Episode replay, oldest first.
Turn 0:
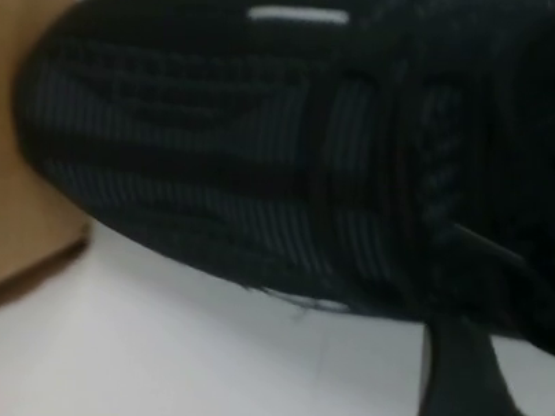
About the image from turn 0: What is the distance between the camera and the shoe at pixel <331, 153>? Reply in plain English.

It's about 15.9 cm away.

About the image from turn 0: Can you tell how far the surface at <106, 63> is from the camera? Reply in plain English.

Around 19.2 cm.

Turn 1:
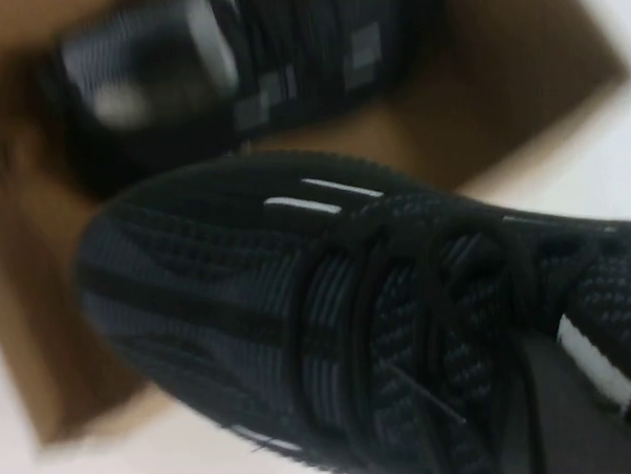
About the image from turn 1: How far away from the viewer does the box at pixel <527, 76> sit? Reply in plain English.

That's 36.7 cm.

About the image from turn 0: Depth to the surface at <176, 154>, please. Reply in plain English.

Roughly 18.3 cm from the viewpoint.

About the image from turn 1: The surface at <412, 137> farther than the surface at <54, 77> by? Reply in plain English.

The gap is 5.8 cm.

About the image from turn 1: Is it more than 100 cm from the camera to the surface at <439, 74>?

No.

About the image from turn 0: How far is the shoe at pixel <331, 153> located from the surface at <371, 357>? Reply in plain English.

It's about 11.6 cm.

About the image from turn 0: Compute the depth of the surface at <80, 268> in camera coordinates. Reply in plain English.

Looks like 28.2 cm.

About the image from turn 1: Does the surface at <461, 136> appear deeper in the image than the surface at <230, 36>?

Yes.

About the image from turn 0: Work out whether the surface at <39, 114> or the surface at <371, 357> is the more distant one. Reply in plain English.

The surface at <371, 357>, I'd say.

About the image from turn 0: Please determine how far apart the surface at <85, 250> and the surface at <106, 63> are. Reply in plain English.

They're about 10.2 cm apart.

